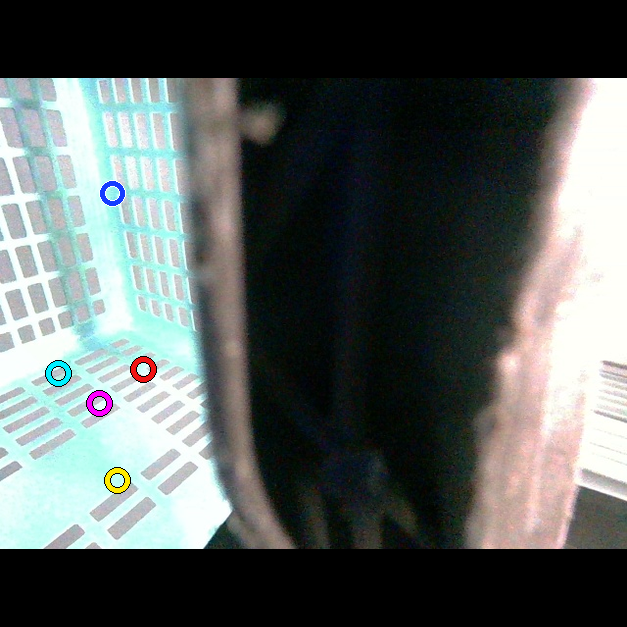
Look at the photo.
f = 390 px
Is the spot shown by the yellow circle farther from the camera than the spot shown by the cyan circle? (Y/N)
N

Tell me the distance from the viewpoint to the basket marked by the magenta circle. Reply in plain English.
10.1 inches.

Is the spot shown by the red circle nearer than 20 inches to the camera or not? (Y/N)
Y

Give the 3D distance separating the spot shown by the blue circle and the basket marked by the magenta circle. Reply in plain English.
Straight line: 5.8 inches.

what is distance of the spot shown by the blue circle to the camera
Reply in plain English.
I'd say 10.9 inches.

